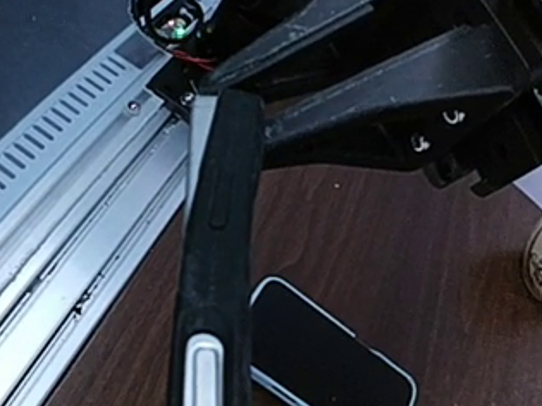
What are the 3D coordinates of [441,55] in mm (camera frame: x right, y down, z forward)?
(46, -39, 148)

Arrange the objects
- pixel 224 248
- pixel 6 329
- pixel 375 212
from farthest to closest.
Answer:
1. pixel 375 212
2. pixel 6 329
3. pixel 224 248

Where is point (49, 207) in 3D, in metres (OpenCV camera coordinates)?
(-0.145, 0.003, 0.364)

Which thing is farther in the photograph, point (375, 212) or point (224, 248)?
point (375, 212)

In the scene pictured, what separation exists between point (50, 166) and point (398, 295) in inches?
11.72

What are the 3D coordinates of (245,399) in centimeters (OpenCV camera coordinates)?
(-0.3, 2.7, 7.7)

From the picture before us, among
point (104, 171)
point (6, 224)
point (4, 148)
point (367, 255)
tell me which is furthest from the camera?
point (367, 255)

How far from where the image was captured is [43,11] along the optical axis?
0.445 metres

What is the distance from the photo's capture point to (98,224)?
37.8 centimetres

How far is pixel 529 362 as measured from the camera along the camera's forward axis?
531mm

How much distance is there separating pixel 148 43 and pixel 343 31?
36.9cm

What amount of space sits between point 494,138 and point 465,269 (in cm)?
39.1

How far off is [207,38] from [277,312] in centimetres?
24.7

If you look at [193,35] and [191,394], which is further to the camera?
[193,35]

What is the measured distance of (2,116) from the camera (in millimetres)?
378

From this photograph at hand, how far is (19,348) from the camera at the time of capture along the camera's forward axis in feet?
1.016

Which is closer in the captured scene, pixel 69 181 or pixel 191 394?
pixel 191 394

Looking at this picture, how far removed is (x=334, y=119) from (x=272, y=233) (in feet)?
1.003

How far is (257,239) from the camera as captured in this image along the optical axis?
0.440 metres

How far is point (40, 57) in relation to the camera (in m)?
0.420

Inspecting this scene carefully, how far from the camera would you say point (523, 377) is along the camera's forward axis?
1.697 feet

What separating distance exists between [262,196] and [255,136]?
0.337m

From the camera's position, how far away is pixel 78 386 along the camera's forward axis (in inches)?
12.49
